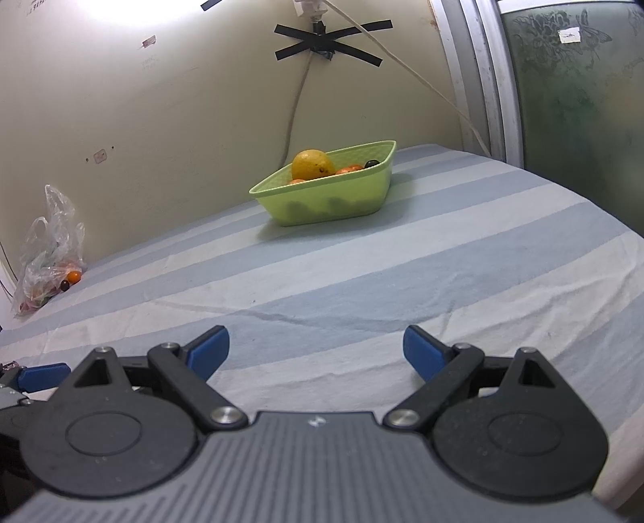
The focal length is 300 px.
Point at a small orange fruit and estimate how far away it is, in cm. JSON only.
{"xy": [74, 276], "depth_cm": 49.2}
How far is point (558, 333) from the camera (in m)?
0.125
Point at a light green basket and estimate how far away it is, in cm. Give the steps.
Location: (334, 201)
Edges: (258, 201), (391, 174)
Span in pixels = sqrt((391 - 258)^2 + (201 - 174)^2) = 136 px
Physical span ≈ 15.6 cm
Depth = focal length * physical span / span in pixels = 300 * 15.6 / 136 = 34.4 cm
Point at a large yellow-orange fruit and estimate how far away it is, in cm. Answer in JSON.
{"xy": [312, 164], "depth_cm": 40.3}
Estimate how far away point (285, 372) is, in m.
0.174
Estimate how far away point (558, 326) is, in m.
0.129
